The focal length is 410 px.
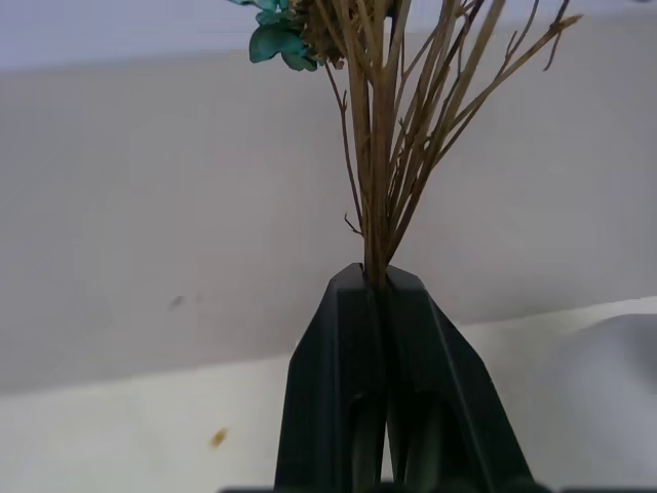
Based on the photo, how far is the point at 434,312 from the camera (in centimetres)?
7.4

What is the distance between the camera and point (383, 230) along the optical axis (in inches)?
3.38

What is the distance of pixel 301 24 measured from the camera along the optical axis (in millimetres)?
108

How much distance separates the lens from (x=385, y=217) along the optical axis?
0.09 m

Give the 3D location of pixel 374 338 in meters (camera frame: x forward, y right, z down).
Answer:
(0.069, 0.008, 0.015)

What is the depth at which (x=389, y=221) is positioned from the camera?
0.284 feet

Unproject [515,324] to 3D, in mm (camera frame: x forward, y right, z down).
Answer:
(294, 136, 55)

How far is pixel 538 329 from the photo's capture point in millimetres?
291

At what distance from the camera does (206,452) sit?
0.798ft

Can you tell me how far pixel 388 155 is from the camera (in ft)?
0.27

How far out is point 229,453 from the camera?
24.3 centimetres

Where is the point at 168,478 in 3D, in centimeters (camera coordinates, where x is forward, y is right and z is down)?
(23.4, -9.5, 13.5)
